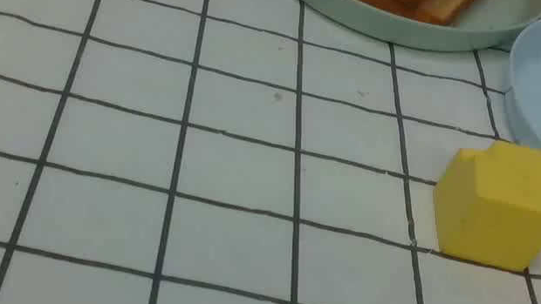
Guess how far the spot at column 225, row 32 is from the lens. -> 37.4 cm.
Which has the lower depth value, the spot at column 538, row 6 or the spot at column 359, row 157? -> The spot at column 359, row 157.
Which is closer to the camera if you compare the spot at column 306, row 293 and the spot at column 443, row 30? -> The spot at column 306, row 293.
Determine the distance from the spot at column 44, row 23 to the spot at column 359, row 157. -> 14.6 cm.
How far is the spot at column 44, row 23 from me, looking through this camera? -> 33.9 cm.
